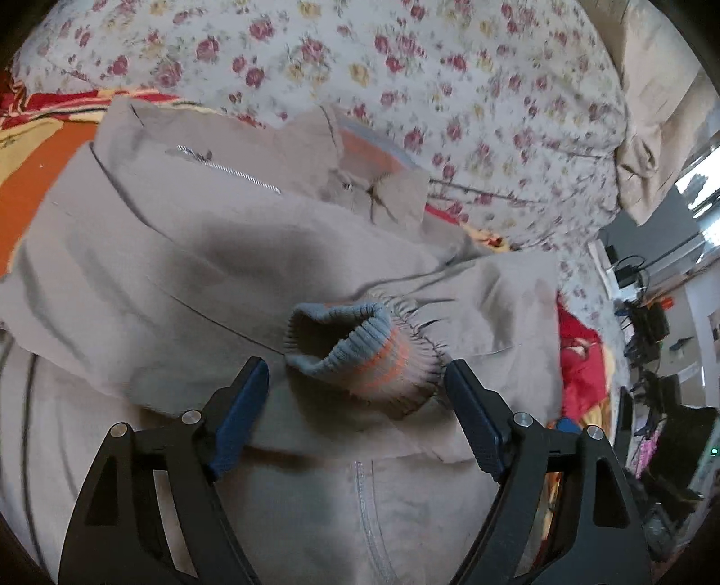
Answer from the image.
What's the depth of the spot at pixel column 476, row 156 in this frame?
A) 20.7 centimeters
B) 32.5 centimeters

B

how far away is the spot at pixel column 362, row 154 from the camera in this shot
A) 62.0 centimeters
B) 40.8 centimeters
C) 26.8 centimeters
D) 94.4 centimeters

C

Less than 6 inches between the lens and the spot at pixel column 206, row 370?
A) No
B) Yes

B

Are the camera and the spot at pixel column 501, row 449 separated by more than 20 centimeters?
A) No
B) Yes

A

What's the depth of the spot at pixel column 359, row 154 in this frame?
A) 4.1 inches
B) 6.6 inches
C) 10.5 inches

C

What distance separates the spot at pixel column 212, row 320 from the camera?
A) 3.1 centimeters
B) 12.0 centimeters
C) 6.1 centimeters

B

